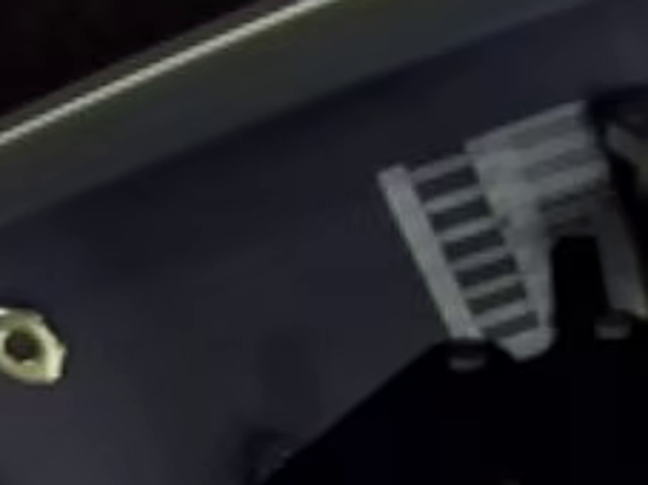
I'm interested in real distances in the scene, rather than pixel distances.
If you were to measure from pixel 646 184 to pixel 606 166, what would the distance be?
13 millimetres

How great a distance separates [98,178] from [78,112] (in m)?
0.05

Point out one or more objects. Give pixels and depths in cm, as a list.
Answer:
- small silver nut [15,346]: 20.1 cm
- black tray [284,255]: 18.7 cm

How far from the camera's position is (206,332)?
7.75 inches

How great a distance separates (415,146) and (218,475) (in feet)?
0.27

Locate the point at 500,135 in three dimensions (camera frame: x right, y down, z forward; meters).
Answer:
(0.028, -0.017, 0.172)

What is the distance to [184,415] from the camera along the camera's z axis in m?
0.21

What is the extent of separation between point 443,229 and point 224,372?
0.165 ft

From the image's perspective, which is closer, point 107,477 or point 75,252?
point 75,252

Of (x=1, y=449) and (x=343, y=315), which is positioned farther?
(x=1, y=449)

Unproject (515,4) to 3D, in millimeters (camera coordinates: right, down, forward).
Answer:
(25, -31, 139)

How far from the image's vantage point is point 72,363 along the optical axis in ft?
0.67

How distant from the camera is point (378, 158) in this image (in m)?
0.18

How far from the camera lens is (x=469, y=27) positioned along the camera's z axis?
13.9cm

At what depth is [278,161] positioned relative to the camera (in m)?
0.18

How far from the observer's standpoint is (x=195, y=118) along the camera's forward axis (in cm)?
15.5

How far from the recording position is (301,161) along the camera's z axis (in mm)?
178

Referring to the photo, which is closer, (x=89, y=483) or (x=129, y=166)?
(x=129, y=166)
